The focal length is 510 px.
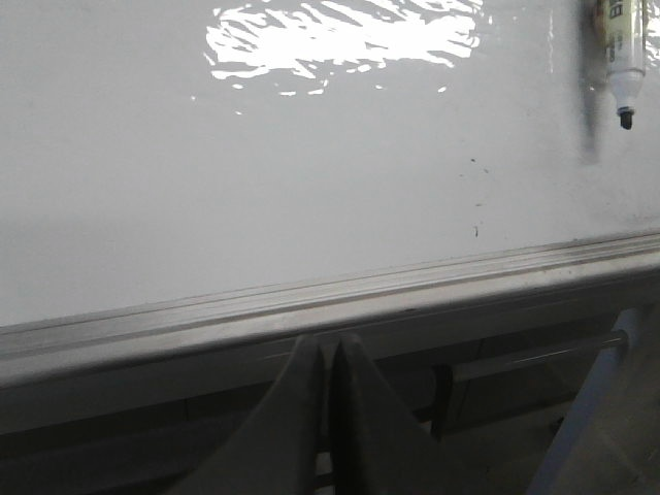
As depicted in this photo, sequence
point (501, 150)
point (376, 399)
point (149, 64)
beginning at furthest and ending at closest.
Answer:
point (501, 150)
point (149, 64)
point (376, 399)

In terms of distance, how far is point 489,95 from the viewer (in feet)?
0.750

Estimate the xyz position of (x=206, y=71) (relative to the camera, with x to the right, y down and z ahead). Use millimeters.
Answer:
(-48, -61, 200)

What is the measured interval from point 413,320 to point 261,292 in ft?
0.196

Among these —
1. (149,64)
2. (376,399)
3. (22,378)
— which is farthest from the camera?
(149,64)

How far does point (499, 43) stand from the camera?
23.4cm

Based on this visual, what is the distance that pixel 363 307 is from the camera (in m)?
0.196

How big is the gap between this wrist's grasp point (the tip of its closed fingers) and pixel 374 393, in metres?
0.032

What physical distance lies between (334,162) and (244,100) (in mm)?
43

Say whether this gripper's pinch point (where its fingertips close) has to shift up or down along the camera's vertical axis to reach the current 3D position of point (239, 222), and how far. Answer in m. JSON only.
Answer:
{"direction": "up", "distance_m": 0.035}

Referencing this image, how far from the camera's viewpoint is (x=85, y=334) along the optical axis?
17.4cm

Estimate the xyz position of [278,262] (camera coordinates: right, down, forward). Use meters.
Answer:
(-0.020, 0.014, 0.195)

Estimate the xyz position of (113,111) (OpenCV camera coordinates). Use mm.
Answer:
(-80, -42, 189)

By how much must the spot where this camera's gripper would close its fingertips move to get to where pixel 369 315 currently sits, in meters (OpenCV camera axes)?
(0.015, 0.001, 0.079)

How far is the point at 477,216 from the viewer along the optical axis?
0.713ft

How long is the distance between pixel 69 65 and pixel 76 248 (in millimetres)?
67

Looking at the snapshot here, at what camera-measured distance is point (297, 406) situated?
8.1 cm

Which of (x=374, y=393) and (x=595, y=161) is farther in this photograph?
(x=595, y=161)

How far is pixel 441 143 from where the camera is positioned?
0.719ft

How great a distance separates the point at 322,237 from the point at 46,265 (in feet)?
0.320

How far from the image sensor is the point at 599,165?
0.237m

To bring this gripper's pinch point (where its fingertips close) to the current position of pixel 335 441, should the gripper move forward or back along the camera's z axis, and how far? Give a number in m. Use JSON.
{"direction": "back", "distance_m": 0.018}

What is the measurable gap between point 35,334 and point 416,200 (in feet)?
0.484

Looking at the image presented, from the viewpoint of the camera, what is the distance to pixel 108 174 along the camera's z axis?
186mm

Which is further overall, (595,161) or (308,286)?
(595,161)

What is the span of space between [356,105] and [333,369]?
137 millimetres

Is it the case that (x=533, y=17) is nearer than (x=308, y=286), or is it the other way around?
(x=308, y=286)
